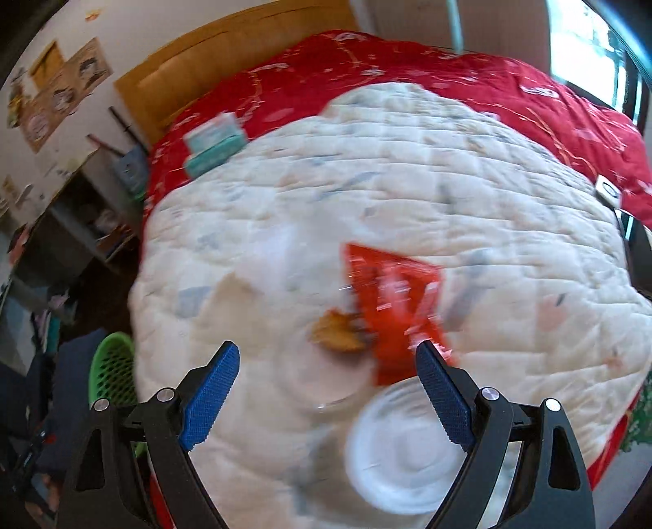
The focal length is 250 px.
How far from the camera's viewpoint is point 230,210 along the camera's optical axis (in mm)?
347

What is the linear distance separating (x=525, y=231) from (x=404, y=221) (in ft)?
0.461

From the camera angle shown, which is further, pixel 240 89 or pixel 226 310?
pixel 240 89

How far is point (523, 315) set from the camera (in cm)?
14.8

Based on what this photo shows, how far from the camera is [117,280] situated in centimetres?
131.0

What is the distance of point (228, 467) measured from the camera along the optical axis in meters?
0.148

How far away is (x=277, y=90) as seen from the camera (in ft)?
2.838

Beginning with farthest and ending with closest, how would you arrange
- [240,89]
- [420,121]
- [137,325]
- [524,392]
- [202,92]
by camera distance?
[202,92] → [240,89] → [420,121] → [137,325] → [524,392]

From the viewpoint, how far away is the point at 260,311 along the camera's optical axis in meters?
0.234

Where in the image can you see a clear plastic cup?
(322, 382)

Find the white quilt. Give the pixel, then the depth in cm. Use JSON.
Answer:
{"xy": [407, 171], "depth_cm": 30.0}

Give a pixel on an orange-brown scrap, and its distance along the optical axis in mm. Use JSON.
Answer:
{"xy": [338, 331], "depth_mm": 181}

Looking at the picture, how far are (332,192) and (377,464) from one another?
0.295m

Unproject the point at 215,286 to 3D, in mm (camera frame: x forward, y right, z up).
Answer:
(262, -122, -11)

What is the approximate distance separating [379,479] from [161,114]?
1.876m

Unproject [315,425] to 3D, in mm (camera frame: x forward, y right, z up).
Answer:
(158, -7, -107)

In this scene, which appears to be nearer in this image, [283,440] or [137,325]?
[283,440]

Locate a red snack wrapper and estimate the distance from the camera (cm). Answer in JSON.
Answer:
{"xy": [399, 293], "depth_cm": 16.3}

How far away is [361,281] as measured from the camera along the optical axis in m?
0.170

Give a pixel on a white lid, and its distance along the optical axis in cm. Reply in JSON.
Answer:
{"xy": [403, 451], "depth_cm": 13.4}

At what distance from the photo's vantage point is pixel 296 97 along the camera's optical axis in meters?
0.678

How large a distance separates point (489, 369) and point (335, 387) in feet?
0.380
